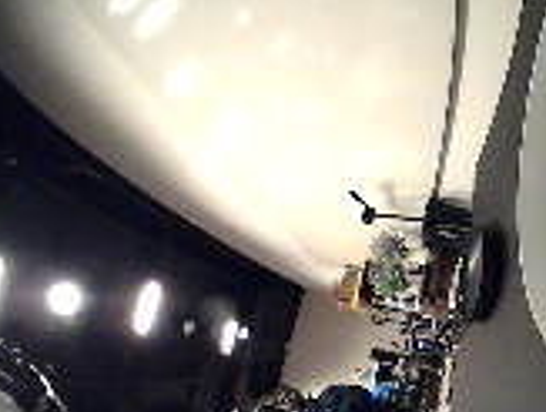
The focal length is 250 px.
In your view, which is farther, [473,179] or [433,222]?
[433,222]

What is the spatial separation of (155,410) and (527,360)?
4.53m

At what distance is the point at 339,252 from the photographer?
8.442ft

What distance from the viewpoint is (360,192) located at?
4.524ft

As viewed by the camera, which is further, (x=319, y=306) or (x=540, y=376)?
(x=319, y=306)

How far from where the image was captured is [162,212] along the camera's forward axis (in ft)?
10.41

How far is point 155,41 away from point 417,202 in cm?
141.9

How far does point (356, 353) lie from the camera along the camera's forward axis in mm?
5896

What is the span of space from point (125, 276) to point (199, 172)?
194.7 cm

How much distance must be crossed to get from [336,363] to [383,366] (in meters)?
1.68

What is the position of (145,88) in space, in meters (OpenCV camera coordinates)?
(-0.634, -0.560, 1.163)

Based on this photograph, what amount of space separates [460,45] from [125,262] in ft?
11.38

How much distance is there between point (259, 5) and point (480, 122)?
771 mm

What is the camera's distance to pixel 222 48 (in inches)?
32.20

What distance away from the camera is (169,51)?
2.954ft

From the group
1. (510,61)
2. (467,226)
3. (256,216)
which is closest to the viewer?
(510,61)

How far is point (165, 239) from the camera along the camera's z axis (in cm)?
338.5

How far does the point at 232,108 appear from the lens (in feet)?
3.63

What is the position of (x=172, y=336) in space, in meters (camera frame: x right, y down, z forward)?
(-1.559, 1.864, 3.501)

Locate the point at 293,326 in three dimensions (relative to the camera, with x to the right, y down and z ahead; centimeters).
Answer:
(47.5, 350.3, 704.3)

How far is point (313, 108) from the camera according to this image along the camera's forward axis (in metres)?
0.94

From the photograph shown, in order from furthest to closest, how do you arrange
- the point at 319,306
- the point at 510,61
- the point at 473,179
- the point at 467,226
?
the point at 319,306 > the point at 467,226 > the point at 473,179 > the point at 510,61

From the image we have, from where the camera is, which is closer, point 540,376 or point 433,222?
point 540,376
